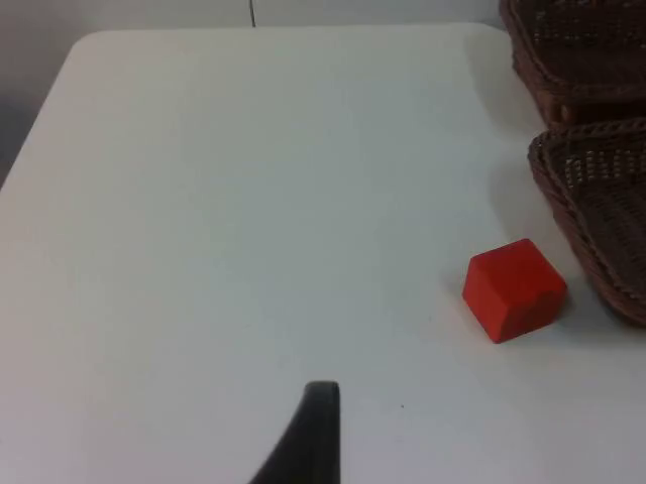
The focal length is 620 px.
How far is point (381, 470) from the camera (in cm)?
39.9
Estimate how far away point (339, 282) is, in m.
0.50
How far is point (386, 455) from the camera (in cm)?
40.6
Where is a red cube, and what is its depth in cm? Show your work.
Location: (515, 289)
Edge pixels: (468, 306), (558, 272)
Apparent size = sqrt((558 - 468)^2 + (306 - 272)^2) = 96 px
Actual size ≈ 7.0 cm
Distance = focal length * actual size / apparent size = 620 * 7.0 / 96 = 45.2 cm
